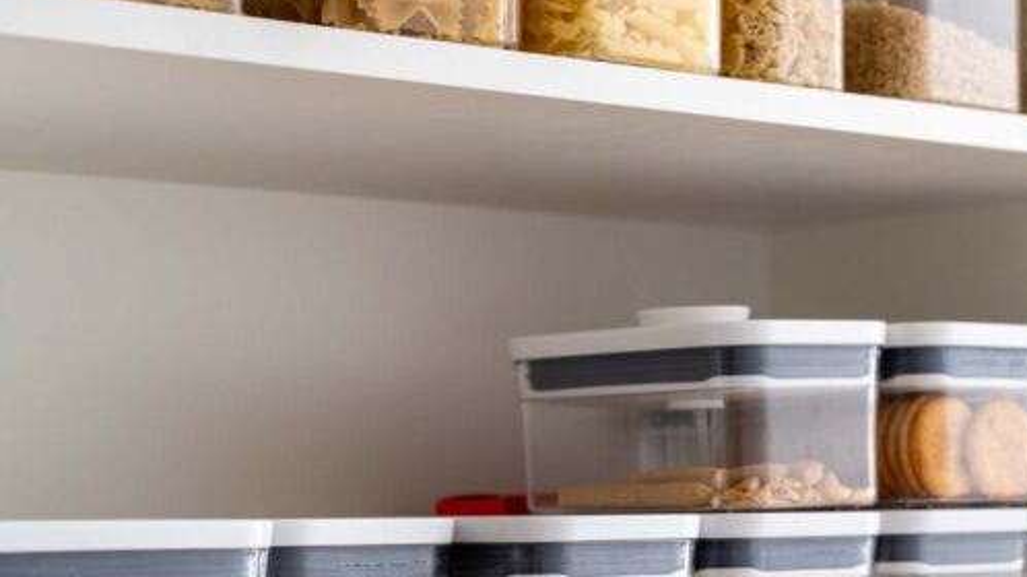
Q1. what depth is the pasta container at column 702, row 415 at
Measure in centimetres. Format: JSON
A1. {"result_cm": 175.1}

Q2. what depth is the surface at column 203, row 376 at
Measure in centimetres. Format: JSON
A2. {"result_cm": 192.9}

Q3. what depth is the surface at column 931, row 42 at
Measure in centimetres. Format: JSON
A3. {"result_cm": 180.6}

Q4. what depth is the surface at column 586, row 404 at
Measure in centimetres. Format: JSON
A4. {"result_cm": 179.7}

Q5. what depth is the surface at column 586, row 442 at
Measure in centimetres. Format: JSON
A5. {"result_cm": 178.1}

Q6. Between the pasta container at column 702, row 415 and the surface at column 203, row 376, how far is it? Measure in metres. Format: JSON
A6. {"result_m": 0.349}

